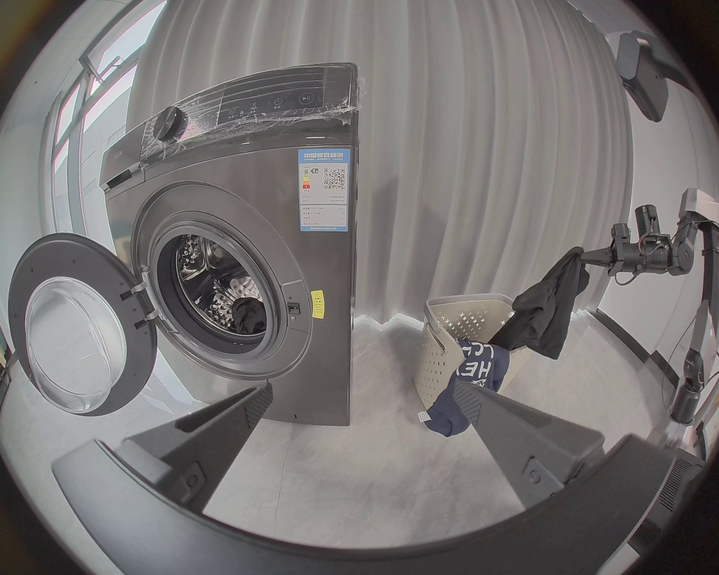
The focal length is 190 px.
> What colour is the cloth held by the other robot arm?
Black
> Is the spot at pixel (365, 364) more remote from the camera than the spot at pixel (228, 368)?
yes
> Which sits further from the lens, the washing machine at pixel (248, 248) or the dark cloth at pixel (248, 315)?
dark cloth
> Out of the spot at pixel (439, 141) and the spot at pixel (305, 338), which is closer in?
spot at pixel (305, 338)
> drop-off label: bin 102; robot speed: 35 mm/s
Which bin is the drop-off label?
Bin 102
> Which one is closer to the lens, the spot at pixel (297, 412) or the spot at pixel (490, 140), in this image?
spot at pixel (297, 412)
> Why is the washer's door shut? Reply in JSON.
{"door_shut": false, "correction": "The washer's door is open."}
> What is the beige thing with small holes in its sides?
It is a laundry basket.
